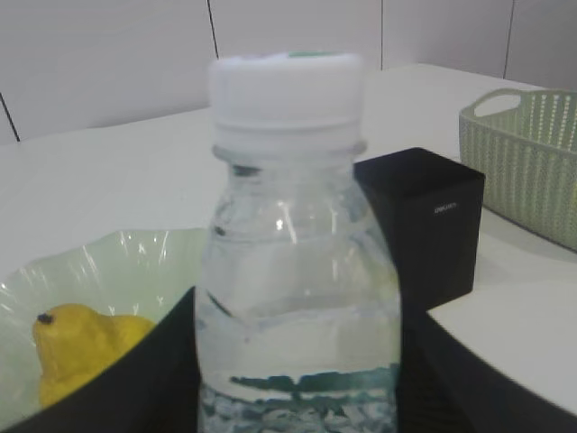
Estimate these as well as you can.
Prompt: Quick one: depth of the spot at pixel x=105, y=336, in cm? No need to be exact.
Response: Somewhere near 24 cm.

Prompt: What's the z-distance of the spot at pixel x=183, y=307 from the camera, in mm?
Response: 103 mm from the camera.

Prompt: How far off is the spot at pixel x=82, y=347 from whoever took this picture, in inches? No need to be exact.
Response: It's roughly 9 in from the lens.

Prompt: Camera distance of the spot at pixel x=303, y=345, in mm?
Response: Its depth is about 90 mm.

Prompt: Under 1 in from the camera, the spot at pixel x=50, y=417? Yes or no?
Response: No.

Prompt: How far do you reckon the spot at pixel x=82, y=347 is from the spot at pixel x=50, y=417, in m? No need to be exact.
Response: About 0.19 m, straight-line.

